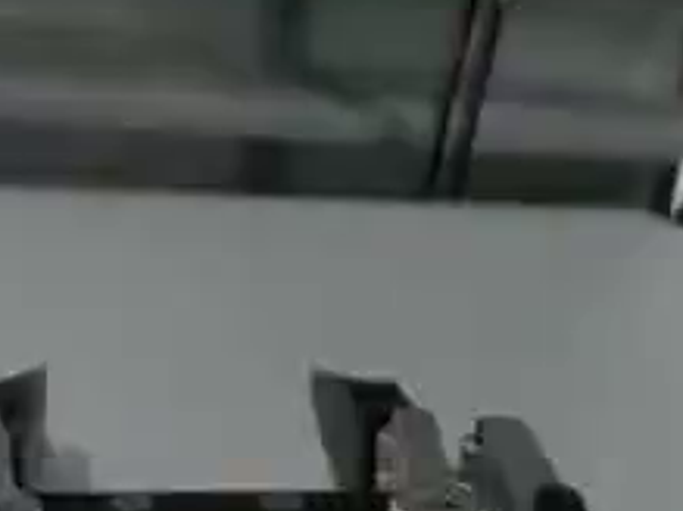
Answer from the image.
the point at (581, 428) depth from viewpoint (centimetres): 51.4
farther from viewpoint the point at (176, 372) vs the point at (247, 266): point at (247, 266)
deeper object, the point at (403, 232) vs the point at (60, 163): point at (60, 163)
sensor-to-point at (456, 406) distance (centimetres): 50.0
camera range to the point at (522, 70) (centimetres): 203.3
